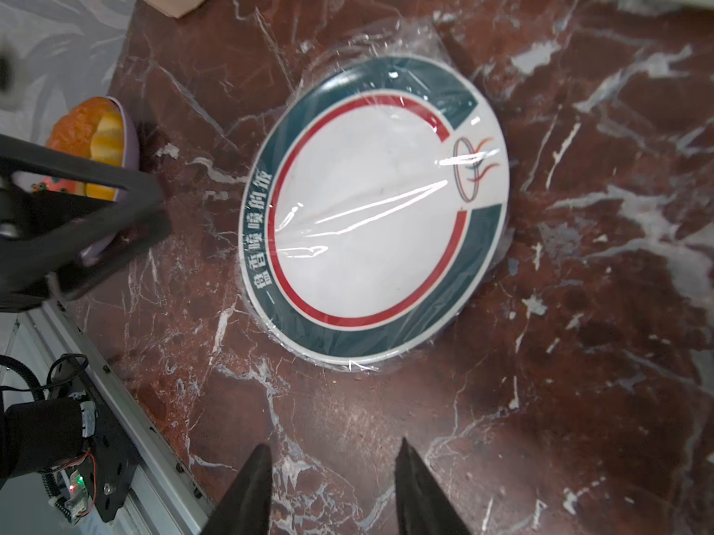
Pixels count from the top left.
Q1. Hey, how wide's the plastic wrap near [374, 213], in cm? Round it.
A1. 19

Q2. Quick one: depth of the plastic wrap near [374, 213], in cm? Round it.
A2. 20

